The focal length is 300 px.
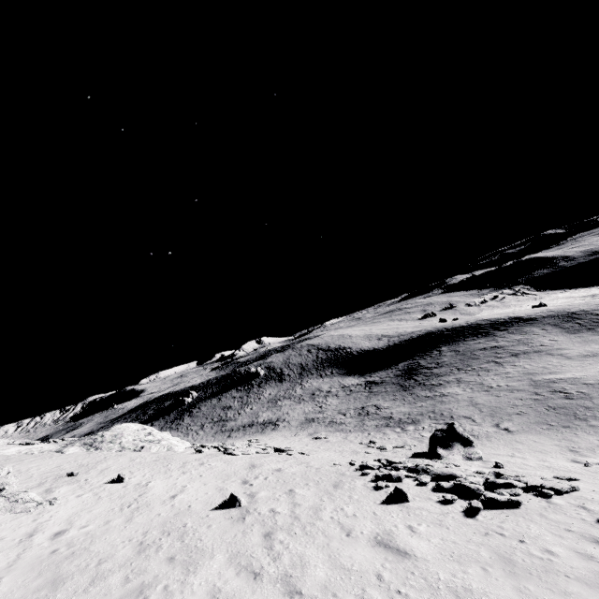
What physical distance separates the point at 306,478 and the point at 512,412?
75.6 ft

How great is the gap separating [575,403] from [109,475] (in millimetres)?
35233

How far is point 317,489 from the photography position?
13602 millimetres

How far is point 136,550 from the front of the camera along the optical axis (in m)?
9.47

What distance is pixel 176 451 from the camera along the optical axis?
24375mm

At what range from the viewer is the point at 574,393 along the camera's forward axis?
2733 cm

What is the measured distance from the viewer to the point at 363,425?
39.3 metres

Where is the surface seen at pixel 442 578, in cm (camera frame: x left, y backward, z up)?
(-347, -729, -680)

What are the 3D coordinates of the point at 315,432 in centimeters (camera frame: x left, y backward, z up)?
(-229, -4194, -1868)

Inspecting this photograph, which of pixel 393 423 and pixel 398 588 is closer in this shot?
pixel 398 588

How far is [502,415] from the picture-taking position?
2788 centimetres

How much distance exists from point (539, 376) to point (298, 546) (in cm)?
3804

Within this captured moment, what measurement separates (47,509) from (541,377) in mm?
44046

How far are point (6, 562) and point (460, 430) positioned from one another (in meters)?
24.8

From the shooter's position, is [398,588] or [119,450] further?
[119,450]

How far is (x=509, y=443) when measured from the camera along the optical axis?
22.5m

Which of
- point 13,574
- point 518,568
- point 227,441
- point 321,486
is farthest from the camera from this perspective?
point 227,441

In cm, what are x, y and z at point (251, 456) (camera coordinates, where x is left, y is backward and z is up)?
(364, -2262, -1184)

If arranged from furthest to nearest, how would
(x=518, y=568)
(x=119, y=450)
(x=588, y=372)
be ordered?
(x=588, y=372), (x=119, y=450), (x=518, y=568)

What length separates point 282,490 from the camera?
13703 mm

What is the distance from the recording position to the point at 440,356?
2377 inches

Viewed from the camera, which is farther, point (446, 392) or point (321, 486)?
point (446, 392)

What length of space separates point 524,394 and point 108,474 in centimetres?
3643
